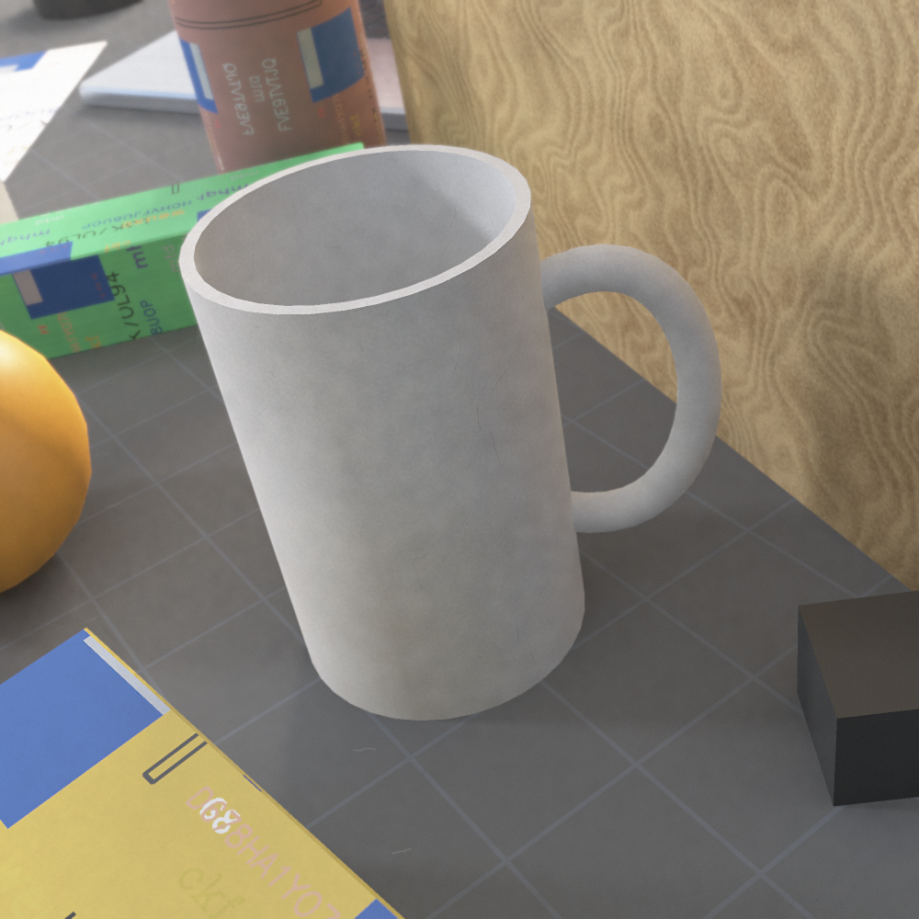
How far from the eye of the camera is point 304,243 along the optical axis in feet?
0.919

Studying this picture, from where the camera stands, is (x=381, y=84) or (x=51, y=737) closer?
(x=51, y=737)

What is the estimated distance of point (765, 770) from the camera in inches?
10.16

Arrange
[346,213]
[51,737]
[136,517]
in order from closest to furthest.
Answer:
1. [51,737]
2. [346,213]
3. [136,517]

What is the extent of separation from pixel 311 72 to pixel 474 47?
9.7 centimetres

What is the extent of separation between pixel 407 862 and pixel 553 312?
0.722 feet

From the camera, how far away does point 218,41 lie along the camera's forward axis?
46.3cm

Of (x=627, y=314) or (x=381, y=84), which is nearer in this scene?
(x=627, y=314)

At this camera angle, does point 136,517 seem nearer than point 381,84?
Yes

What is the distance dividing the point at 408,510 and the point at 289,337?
0.148ft

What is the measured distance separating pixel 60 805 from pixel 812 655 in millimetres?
148

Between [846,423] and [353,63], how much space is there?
0.282 metres

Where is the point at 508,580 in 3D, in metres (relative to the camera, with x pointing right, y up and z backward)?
(0.011, -0.027, -0.265)

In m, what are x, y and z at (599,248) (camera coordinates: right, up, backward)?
(0.029, 0.044, -0.250)

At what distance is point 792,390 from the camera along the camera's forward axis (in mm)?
306

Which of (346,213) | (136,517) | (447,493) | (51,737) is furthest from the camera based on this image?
(136,517)

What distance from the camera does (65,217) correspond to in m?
0.460

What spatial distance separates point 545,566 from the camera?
273 millimetres

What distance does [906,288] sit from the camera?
25.1cm

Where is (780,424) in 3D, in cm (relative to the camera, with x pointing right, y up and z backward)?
(8.4, 0.9, -31.7)

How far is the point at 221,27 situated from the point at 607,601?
0.283 metres

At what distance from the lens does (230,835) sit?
7.10 inches

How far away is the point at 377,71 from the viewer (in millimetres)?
612
